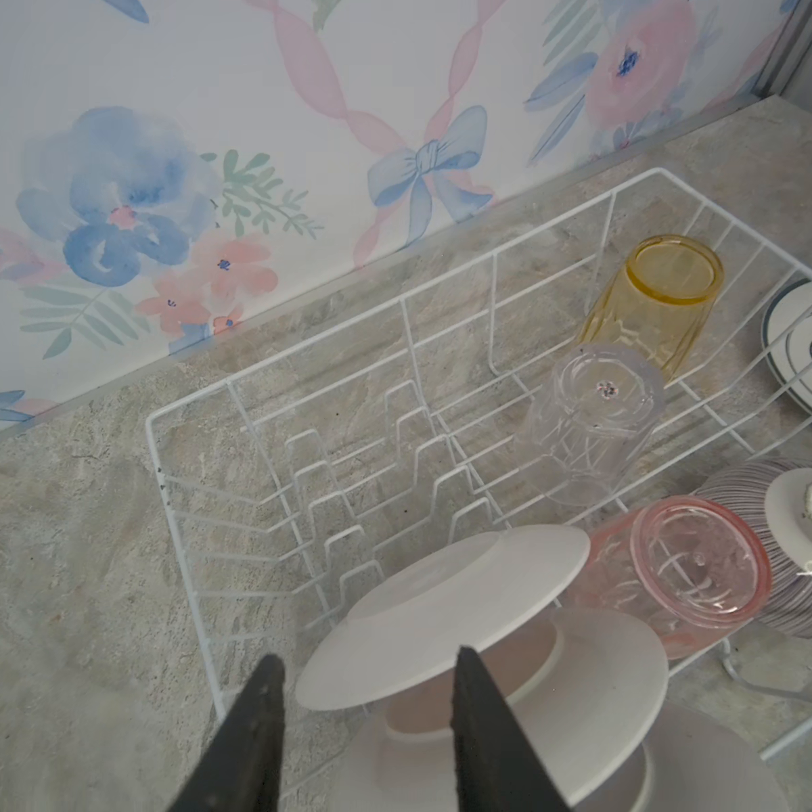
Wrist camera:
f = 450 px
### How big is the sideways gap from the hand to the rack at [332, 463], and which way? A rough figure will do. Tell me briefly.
Around 2 cm to the left.

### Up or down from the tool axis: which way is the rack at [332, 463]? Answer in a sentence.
In the tool frame, pointing straight at the rack at [332, 463] requires the gripper to move down.

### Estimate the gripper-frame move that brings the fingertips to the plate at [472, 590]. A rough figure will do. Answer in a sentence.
It's 5 cm to the right, 7 cm down and 9 cm forward.

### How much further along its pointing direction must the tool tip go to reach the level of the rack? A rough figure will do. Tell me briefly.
About 29 cm.

